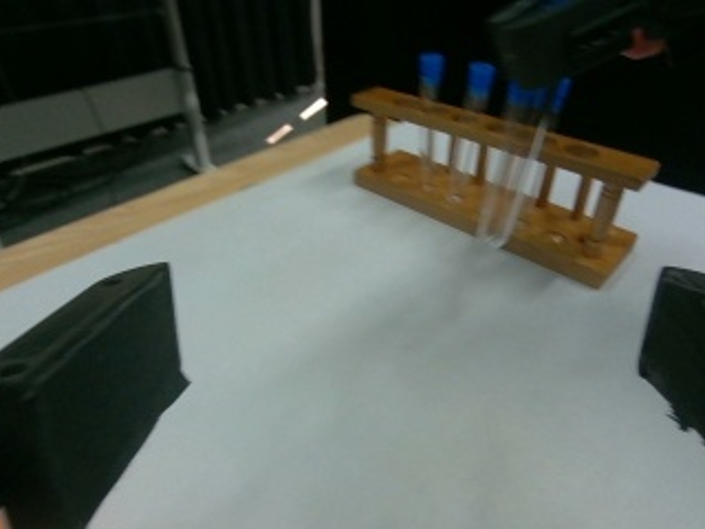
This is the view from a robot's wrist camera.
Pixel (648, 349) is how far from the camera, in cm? ~8.5 cm.
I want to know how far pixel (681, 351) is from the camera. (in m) ~0.077 m.
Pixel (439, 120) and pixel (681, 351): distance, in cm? ~31.7 cm.
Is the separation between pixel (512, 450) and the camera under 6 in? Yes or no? No.
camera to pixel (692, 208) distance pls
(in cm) ~41.4 cm.
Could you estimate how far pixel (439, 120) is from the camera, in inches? ~14.5 in.
